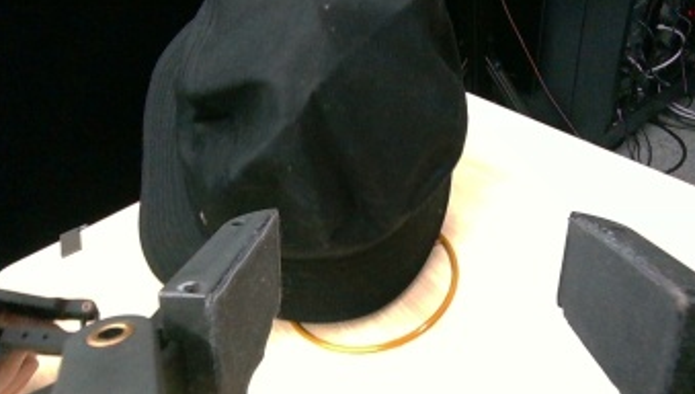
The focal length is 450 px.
Which of these is closer to the viewer: pixel (265,109) or pixel (632,362)? Reply in plain English.
Answer:
Looking at pixel (265,109) and pixel (632,362), the camera sits closer to pixel (632,362).
What distance is pixel (132,70) from the camera at, in m? Reply in plain English.
Answer:
The camera depth at pixel (132,70) is 1.059 metres.
From pixel (644,265), how far is pixel (509,226), in m? Reply in plain English.
Answer:
distance from pixel (644,265) to pixel (509,226) is roughly 0.348 metres
